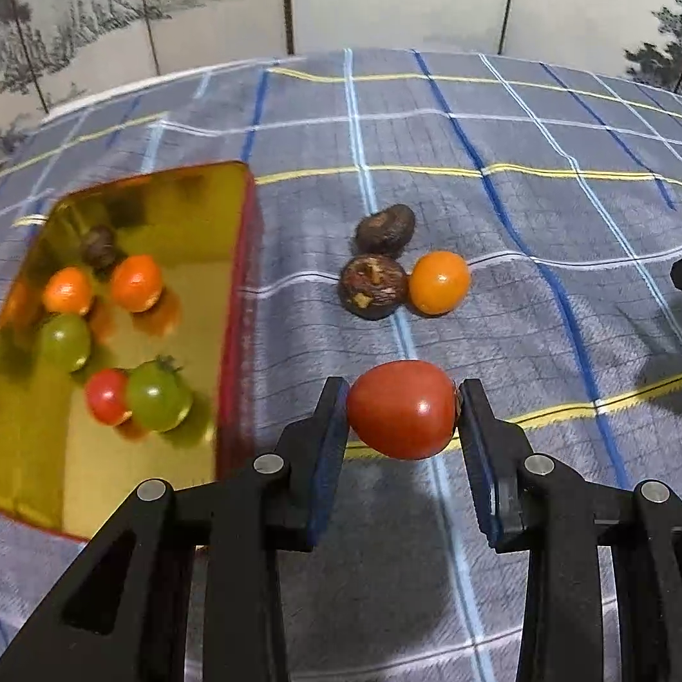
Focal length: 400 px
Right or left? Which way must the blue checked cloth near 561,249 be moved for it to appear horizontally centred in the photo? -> Left
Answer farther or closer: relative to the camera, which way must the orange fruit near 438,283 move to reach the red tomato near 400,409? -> Closer
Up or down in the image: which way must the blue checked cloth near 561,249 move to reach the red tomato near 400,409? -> Down
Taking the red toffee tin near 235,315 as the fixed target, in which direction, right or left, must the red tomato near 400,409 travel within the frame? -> Left
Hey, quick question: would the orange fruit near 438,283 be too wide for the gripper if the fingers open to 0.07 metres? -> Nope
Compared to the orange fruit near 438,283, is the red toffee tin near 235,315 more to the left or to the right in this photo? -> Left
